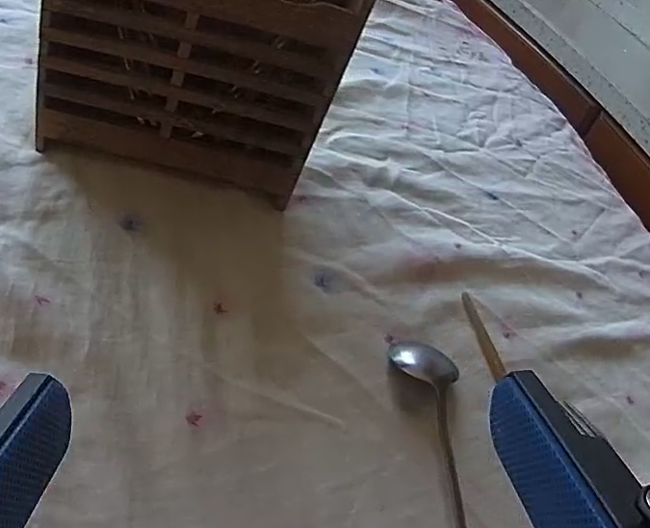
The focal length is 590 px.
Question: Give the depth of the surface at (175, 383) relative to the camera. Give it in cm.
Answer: It's roughly 22 cm from the lens.

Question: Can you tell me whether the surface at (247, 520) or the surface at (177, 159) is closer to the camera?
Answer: I'd say the surface at (247, 520).

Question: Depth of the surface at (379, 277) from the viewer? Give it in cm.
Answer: Looks like 31 cm.

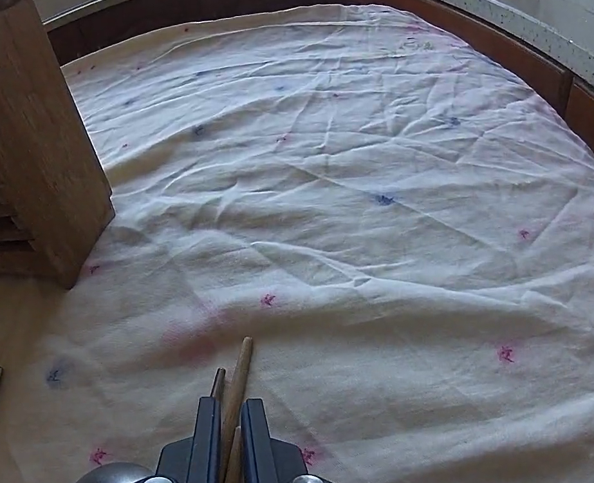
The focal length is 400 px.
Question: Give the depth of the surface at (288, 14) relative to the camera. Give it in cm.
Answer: It's roughly 41 cm from the lens.

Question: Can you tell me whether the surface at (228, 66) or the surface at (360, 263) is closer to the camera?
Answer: I'd say the surface at (360, 263).

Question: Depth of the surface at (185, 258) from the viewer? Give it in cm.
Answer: Looks like 18 cm.

